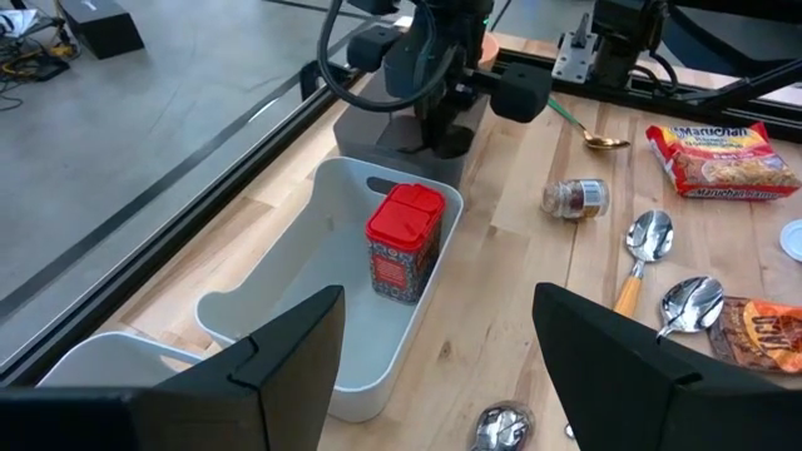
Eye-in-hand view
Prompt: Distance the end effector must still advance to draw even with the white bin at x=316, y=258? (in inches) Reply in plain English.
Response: 10.4 inches in the pointing direction.

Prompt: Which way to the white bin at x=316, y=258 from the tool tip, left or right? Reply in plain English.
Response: Left, no doubt.

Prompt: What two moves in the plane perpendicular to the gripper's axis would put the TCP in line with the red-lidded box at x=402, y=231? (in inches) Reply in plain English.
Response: You'd move 0.5 inches to the left and 2.0 inches down.

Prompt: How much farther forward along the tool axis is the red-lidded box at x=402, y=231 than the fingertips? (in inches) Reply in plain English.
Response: 7.6 inches ahead.

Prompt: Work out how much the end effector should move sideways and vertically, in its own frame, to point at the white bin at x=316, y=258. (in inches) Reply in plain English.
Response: To center the white bin at x=316, y=258 on the tool axis, the gripper moves 3.8 inches to the left and 4.2 inches down.

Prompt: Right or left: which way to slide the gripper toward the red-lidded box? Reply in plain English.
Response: Easy: left.

